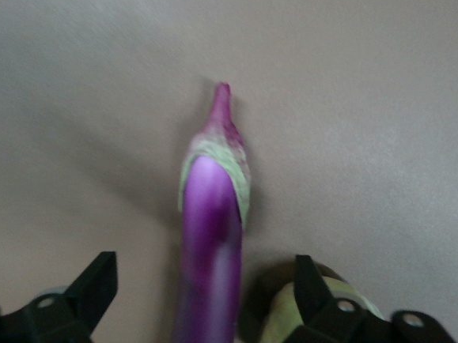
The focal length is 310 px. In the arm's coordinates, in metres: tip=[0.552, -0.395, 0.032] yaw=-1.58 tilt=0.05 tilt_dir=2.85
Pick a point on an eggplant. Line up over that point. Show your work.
Eggplant: at (207, 240)
Where the gripper would land: (206, 272)
Error right in the picture ~ 0.001 m
Error up in the picture ~ 0.020 m
Picture right, in the arm's axes = (cos(yaw), sin(yaw)) = (cos(-1.58), sin(-1.58)) = (-0.009, -1.000)
Picture up, in the arm's axes = (-sin(yaw), cos(yaw)) = (1.000, -0.009)
Move = error right * picture right + error up * picture up = 0.001 * (-0.009, -1.000) + 0.020 * (1.000, -0.009) = (0.020, -0.001) m
Goal = tip + move = (0.552, -0.395) + (0.020, -0.001) = (0.572, -0.396) m
Length of the move = sqrt(0.020**2 + (-0.001)**2) = 0.02002 m
Lined up already (within 0.02 m)? 0.02002 >= 0.02, so no
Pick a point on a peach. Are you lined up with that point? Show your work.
Peach: at (281, 316)
Where the gripper would land: (206, 272)
Error right in the picture ~ 0.041 m
Error up in the picture ~ -0.031 m
Picture right, in the arm's axes = (cos(yaw), sin(yaw)) = (cos(-1.58), sin(-1.58)) = (-0.009, -1.000)
Picture up, in the arm's axes = (-sin(yaw), cos(yaw)) = (1.000, -0.009)
Move = error right * picture right + error up * picture up = 0.041 * (-0.009, -1.000) + (-0.031) * (1.000, -0.009) = (-0.031, -0.041) m
Goal = tip + move = (0.552, -0.395) + (-0.031, -0.041) = (0.521, -0.436) m
Length of the move = sqrt((-0.031)**2 + (-0.041)**2) = 0.051 m
Lined up (within 0.02 m)? 0.051 >= 0.02, so no
